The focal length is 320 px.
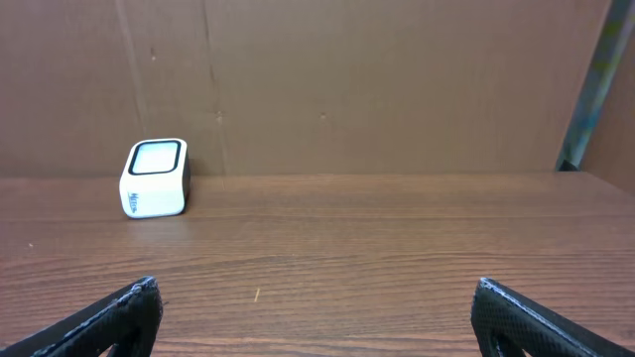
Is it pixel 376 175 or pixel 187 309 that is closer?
pixel 187 309

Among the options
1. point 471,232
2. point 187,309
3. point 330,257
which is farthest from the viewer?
point 471,232

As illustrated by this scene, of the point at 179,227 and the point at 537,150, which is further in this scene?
the point at 537,150

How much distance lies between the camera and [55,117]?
1.970 feet

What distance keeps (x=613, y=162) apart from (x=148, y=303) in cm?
80.2

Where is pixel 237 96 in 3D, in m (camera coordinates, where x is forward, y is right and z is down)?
(0.591, -0.141, -0.148)

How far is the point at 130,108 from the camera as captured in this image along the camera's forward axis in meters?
0.596

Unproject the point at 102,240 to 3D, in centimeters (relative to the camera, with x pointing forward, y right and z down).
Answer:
(44.3, -29.4, 8.8)

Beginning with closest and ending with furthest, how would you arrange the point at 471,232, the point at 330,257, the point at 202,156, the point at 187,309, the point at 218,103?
the point at 187,309 → the point at 330,257 → the point at 471,232 → the point at 218,103 → the point at 202,156

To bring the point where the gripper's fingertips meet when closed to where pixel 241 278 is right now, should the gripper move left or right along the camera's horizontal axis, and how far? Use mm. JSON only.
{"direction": "left", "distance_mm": 85}

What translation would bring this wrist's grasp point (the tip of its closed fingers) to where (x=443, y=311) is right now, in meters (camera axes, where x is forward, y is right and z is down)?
(0.235, 0.132, 0.104)

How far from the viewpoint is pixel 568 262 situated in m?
0.401

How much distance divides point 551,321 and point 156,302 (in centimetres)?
9.9

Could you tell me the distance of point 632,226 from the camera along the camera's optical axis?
0.475 meters

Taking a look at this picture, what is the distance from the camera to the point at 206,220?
0.493 m

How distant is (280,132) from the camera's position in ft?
2.036

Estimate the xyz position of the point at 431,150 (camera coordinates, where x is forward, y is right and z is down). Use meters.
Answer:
(0.641, 0.232, -0.054)

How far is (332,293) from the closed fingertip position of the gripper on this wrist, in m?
0.276

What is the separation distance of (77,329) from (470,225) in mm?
501

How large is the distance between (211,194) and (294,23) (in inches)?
12.92

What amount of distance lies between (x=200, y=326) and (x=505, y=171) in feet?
2.088

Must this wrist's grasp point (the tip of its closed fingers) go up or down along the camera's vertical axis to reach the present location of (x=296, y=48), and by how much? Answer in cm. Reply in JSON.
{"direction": "up", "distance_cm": 25.9}

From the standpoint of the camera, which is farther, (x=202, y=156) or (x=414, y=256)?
(x=202, y=156)

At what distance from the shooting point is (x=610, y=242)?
0.439 m

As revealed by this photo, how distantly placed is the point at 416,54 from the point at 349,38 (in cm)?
12.2

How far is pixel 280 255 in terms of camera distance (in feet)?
1.361

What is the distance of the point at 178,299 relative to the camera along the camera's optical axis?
343 mm
